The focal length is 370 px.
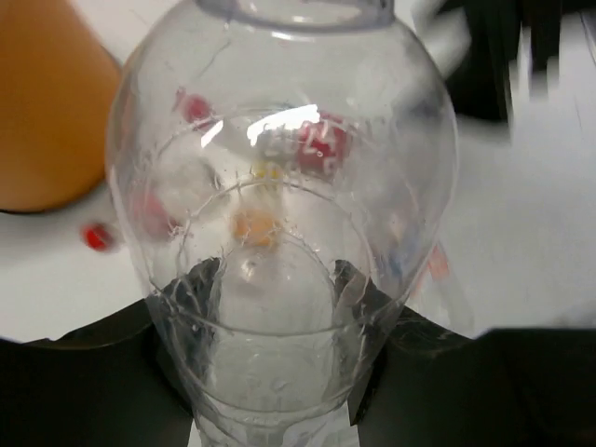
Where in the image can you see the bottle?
(279, 186)

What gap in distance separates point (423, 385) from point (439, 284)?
454 millimetres

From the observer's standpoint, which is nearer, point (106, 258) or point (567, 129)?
point (106, 258)

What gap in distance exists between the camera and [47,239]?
42.4cm

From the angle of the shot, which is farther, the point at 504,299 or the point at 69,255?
the point at 504,299

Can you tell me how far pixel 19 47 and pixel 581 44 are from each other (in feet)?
2.250

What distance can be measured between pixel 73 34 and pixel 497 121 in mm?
308

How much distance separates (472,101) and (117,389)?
0.863 feet

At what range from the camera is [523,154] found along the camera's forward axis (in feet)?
1.648

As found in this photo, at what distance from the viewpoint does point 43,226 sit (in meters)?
0.425

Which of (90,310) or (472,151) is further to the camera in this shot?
(472,151)

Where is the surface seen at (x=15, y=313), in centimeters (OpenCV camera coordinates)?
(-31.4, 9.8, 41.1)

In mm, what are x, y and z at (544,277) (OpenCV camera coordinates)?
(341, 67, 486)

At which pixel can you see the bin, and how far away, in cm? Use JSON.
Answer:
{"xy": [47, 102], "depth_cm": 25.7}

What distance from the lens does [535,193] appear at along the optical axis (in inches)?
19.62

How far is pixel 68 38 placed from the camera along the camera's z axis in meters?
0.260

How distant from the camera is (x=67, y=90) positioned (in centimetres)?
27.2

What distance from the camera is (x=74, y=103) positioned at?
0.286 m

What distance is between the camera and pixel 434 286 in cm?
45.8
